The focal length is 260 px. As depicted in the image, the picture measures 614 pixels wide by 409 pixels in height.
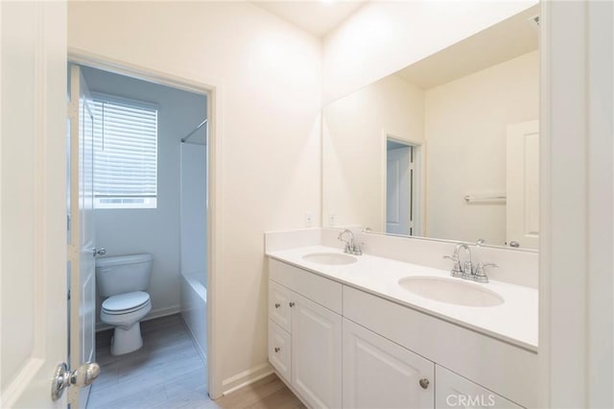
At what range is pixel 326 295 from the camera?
53.2 inches

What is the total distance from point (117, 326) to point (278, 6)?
9.19 feet

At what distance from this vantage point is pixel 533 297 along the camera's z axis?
1.01 meters

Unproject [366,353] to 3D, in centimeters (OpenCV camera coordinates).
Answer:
(27, 66, 113)

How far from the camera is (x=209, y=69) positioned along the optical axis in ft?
5.41

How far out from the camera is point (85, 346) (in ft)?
5.01

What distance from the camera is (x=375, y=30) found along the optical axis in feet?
5.81

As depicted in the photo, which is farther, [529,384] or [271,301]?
[271,301]

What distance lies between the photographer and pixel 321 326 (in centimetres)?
137

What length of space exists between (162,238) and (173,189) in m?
0.55

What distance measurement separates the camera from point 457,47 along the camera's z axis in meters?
1.38

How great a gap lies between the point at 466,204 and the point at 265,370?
5.75 feet

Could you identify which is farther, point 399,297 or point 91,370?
point 399,297

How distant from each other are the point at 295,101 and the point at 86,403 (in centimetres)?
245

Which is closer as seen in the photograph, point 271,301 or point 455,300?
point 455,300

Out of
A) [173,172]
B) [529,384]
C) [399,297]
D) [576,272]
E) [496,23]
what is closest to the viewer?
[576,272]

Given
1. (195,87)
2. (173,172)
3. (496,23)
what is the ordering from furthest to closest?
(173,172) > (195,87) > (496,23)

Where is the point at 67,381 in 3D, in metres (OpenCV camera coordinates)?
(-0.50, 0.37, 0.53)

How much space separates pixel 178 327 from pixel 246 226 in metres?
1.55

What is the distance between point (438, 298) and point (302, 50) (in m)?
2.06

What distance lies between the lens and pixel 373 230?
186 cm

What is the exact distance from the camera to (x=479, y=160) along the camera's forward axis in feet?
4.42

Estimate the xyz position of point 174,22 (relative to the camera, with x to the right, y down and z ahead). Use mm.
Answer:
(-791, -1082, 1520)
